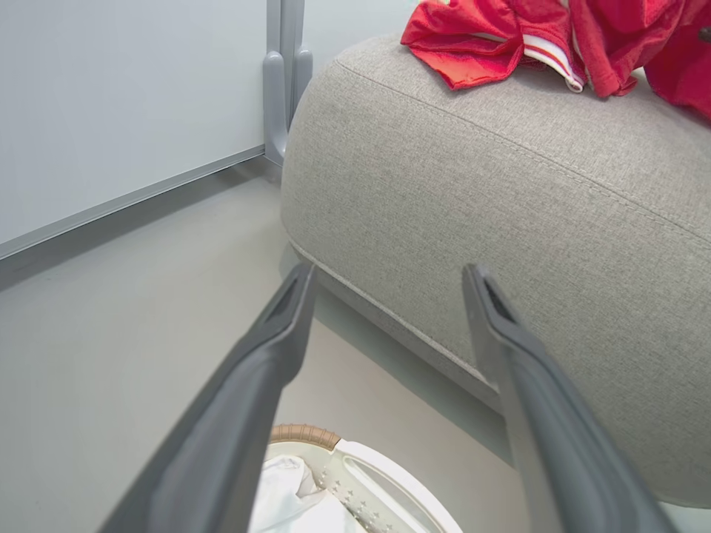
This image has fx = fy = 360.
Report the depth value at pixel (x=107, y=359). The depth is 43.8 cm.
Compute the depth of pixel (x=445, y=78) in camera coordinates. Close to 29.4 cm.
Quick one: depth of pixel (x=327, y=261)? Around 42.3 cm.
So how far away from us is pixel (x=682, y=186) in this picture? That's 23.6 cm.
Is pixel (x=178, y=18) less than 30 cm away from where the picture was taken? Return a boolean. False
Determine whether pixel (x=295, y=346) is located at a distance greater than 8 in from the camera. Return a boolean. False
